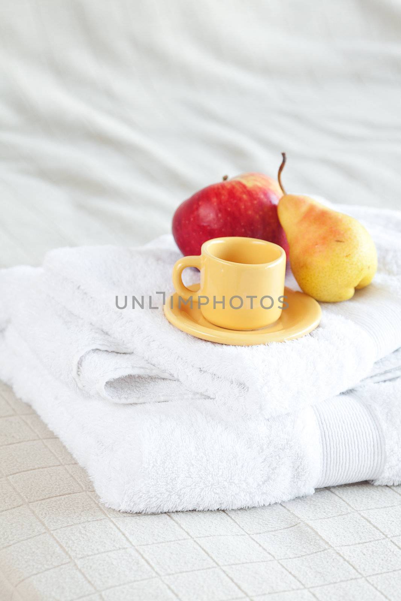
measured depth of the cup handle: 74.1 centimeters
the yellow pear real-world length: 10.6 centimeters
direct distance the cup handle at <179, 273>–the yellow ceramic cup at <236, 282>: 5.8 centimeters
width of the yellow ceramic cup in scene: 6.5 centimeters
the yellow saucer length: 10.6 centimeters
